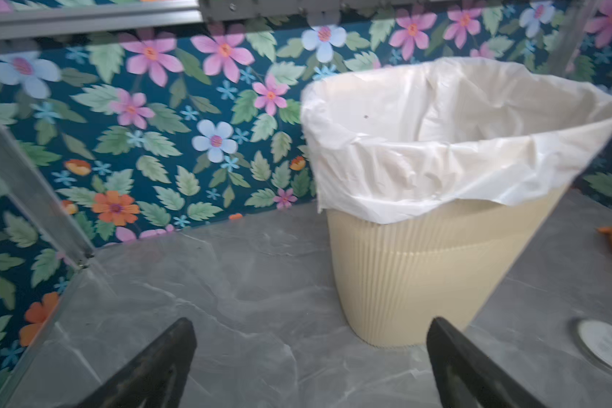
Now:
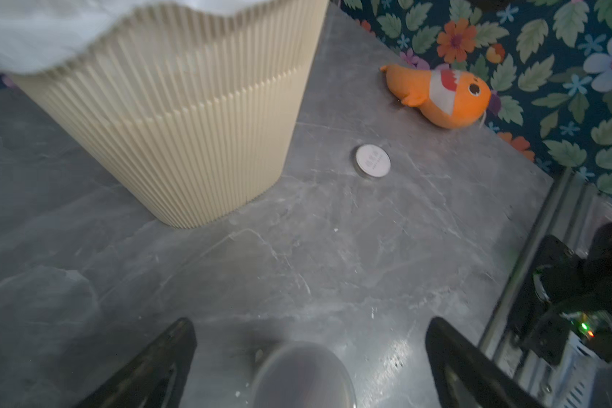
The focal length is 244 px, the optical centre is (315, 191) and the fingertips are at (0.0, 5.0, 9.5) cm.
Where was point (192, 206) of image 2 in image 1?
[387, 327]
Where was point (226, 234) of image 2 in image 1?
[408, 368]
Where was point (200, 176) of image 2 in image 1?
[412, 302]
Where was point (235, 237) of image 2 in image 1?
[417, 376]
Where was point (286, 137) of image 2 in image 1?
[490, 287]
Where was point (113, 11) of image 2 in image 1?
[443, 200]
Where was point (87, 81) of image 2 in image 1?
[397, 228]
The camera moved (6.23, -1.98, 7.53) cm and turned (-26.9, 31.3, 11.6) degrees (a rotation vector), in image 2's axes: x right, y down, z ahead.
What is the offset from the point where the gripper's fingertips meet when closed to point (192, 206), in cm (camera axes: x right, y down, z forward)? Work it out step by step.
In image 1: (387, 327)
Lens distortion: small
With the camera's turn undone = (387, 327) rotated by (26.9, -31.3, -11.6) degrees = (260, 196)
Parallax in x = 260 − 192 = 68 px
Pixels from centre = 260 − 315 = -55 px
Depth = (focal length × move right − pixels from centre × move ahead) / parallax = (244 × 6.23 − (-55) × 7.53) / 68 = (1520.12 − (-414.15)) / 68 = 1934.27 / 68 = 28.4 cm
Right of the camera ≈ -14.4 cm
Down from the camera ≈ 1.6 cm
From the fingertips = (right, down, depth) − fingertips = (-14.4, 1.6, 28.4) − (0.0, 5.0, 9.5) = (-14.4, -3.4, 18.9) cm
Would the fingertips close on that exact spot? no
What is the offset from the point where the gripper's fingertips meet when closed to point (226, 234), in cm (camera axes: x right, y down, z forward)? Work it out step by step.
In image 1: (408, 368)
Lens distortion: small
With the camera's turn undone = (408, 368) rotated by (26.9, -31.3, -11.6) degrees = (281, 219)
Parallax in x = 281 − 226 = 55 px
Pixels from centre = 281 − 315 = -34 px
Depth = (focal length × move right − pixels from centre × move ahead) / parallax = (244 × 6.23 − (-34) × 7.53) / 55 = (1520.12 − (-256.02)) / 55 = 1776.14 / 55 = 32.3 cm
Right of the camera ≈ -11.8 cm
Down from the camera ≈ 5.3 cm
From the fingertips = (right, down, depth) − fingertips = (-11.8, 5.3, 32.3) − (0.0, 5.0, 9.5) = (-11.8, 0.3, 22.8) cm
Would the fingertips close on that exact spot? no
